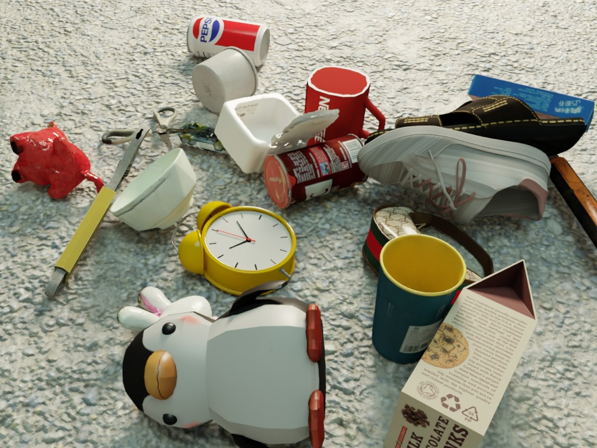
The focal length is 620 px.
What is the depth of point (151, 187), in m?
0.731
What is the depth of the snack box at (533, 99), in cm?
84.2
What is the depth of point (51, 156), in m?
0.786
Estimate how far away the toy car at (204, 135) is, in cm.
89.3
